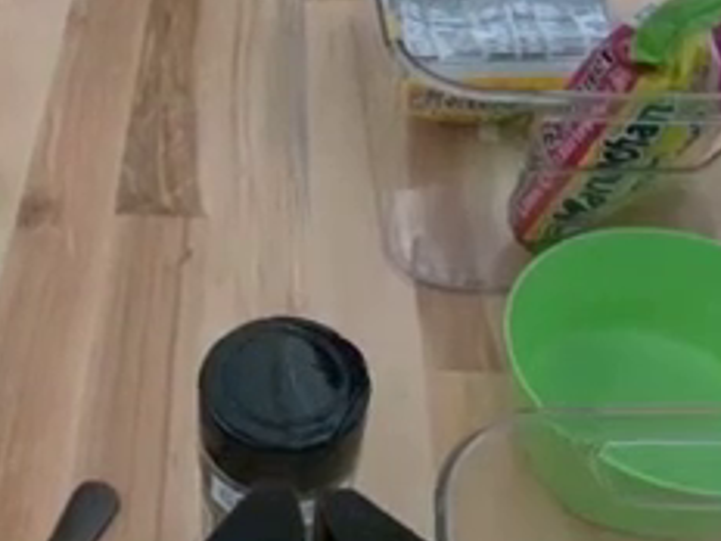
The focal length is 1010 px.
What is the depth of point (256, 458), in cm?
24.9
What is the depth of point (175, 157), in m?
0.481
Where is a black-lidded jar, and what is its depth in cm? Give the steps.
Position in the image: (281, 402)
Opposite edges: (201, 421), (367, 402)
Size in the image = √((367 − 201)² + (421 − 402)²) = 167 px
True size ≈ 4.2 cm
Distance from the camera = focal length × true size ÷ size in the image = 1010 × 4.2 ÷ 167 = 25.4 cm
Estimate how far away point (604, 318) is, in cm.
39.7
